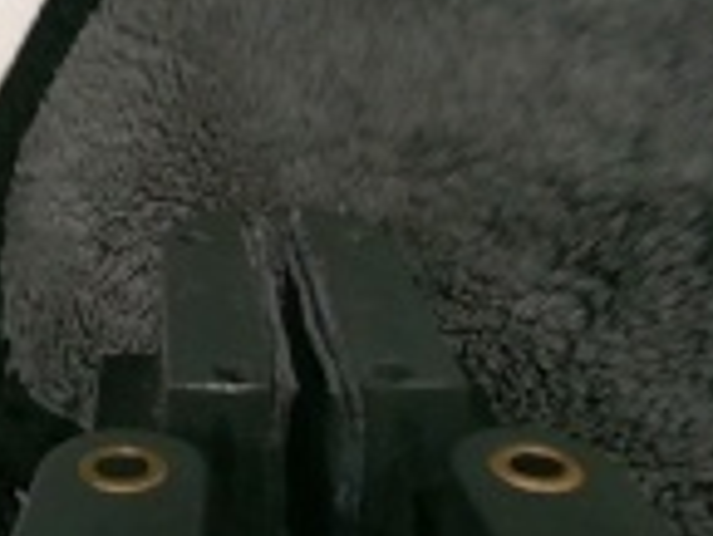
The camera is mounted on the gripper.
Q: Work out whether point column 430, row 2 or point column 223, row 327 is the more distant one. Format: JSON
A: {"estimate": "point column 430, row 2"}
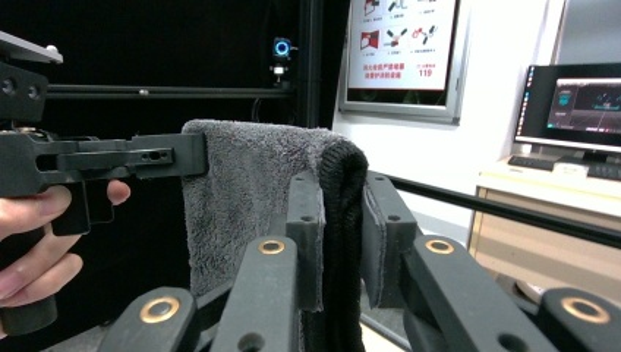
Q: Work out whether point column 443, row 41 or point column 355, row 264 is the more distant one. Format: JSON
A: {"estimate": "point column 443, row 41"}
